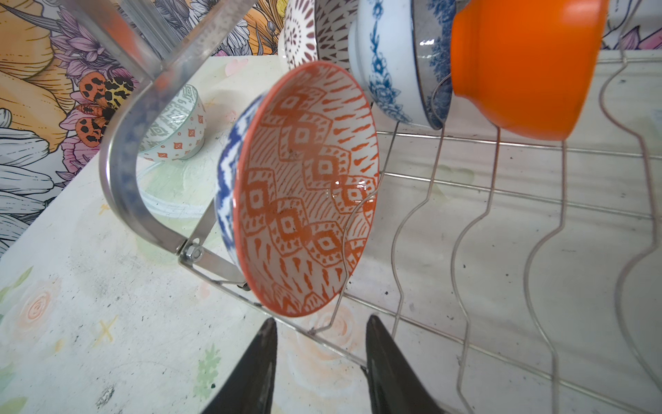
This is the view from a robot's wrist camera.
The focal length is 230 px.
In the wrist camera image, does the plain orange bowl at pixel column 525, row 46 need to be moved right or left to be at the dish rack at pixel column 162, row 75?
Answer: left
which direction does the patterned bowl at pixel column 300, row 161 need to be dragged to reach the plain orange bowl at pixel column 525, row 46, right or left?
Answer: right
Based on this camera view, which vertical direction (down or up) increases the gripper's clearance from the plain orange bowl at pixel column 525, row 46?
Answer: down
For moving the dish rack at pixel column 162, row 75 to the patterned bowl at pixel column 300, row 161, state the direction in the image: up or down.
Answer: down
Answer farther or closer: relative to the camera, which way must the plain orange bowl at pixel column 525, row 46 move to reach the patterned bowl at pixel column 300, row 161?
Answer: farther
